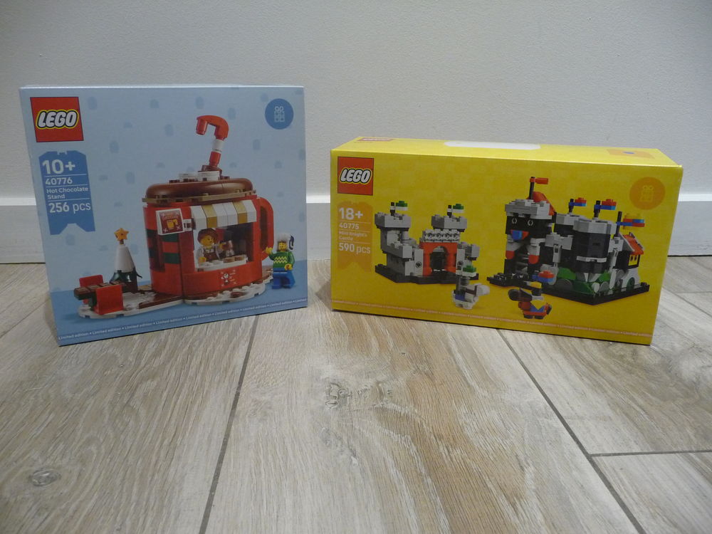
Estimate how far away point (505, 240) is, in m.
0.459
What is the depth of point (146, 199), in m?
0.447
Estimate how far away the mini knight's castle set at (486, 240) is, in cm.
50.3
